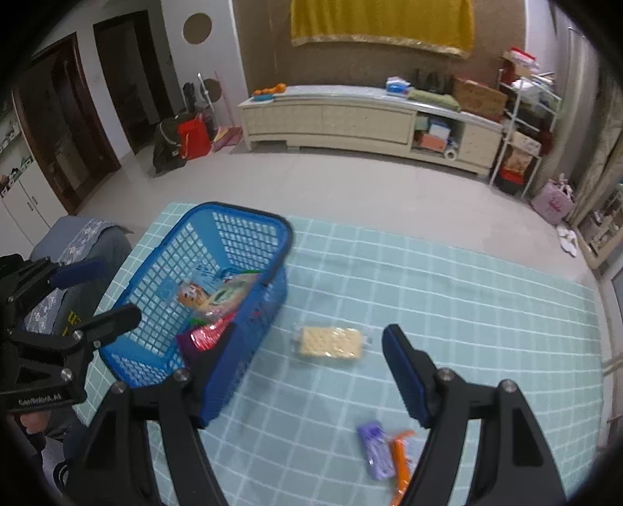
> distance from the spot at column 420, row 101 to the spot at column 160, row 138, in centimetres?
178.3 cm
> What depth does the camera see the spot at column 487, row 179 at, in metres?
1.216 m
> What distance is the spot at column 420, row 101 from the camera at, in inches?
40.0 in
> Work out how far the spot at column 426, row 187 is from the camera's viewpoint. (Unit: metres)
1.180 m
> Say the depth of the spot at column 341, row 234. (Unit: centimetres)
42.6 cm
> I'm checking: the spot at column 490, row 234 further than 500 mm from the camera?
yes
